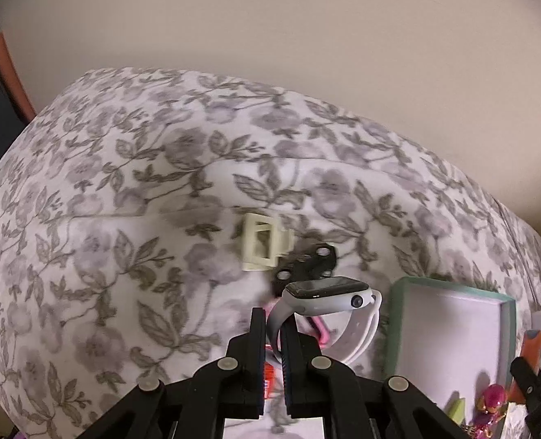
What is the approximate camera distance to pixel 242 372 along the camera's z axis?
69 millimetres

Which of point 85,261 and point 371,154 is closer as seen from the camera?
point 85,261

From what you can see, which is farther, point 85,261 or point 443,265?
point 443,265

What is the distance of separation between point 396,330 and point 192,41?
0.554 m

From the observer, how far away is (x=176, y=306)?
221 millimetres

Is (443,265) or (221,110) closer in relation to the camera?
(443,265)

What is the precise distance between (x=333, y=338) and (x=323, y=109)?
0.334 m

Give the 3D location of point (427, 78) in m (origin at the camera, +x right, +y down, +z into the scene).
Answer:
(0.235, -0.224, 0.283)

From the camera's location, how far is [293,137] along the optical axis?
338mm

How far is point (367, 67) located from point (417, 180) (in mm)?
190

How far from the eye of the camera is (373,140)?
35.2cm

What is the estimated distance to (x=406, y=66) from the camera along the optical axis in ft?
0.936

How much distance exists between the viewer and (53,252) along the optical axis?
23.1 centimetres

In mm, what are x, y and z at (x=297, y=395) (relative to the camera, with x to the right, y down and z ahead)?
(8, 51, 61)

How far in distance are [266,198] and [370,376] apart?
222 millimetres

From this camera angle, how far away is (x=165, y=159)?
0.306 m

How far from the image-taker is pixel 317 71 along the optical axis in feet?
1.172
